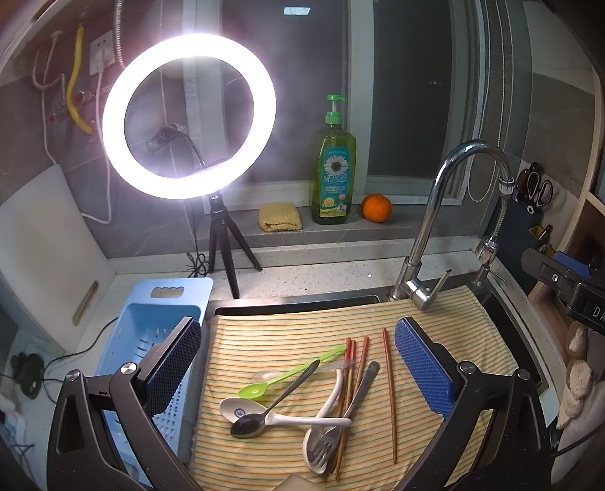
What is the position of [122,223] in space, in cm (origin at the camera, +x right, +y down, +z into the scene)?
(-41.7, -6.6, 43.3)

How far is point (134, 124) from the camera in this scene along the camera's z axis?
0.891 feet

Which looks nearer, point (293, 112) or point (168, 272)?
point (293, 112)

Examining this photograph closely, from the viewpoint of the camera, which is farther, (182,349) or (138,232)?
(138,232)

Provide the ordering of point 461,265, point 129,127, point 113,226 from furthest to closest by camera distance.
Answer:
point 461,265 > point 113,226 > point 129,127

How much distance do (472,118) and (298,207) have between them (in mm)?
604

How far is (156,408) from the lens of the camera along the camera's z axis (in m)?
0.059

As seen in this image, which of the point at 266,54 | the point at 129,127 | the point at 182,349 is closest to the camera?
the point at 182,349

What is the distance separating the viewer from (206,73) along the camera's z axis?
1.199ft

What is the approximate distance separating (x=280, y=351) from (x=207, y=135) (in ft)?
1.559

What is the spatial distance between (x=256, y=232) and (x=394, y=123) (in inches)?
18.18

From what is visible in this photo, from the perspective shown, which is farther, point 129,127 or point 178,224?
point 178,224

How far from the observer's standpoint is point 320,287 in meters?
0.492

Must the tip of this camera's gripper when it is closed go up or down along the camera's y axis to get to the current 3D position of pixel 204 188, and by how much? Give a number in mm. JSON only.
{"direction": "up", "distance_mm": 137}

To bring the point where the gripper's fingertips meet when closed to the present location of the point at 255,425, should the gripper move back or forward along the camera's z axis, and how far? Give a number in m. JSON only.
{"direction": "forward", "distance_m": 0.100}

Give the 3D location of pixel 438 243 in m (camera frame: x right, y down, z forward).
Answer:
(0.383, -0.020, 0.557)

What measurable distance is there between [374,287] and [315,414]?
12.07 inches

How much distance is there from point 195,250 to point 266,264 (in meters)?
0.174

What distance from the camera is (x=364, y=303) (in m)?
0.453

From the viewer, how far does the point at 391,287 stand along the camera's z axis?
0.483 meters

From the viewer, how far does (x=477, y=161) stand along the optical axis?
511mm

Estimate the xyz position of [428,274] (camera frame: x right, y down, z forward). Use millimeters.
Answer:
(324, 58, 514)

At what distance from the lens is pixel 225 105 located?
0.435m

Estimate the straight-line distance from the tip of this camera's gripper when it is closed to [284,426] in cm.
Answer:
22.7

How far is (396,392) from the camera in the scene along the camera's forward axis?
26.9cm

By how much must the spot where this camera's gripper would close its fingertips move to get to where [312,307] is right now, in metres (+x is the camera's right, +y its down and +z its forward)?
(0.027, 0.076, 0.316)

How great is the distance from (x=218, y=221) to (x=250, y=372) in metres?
0.263
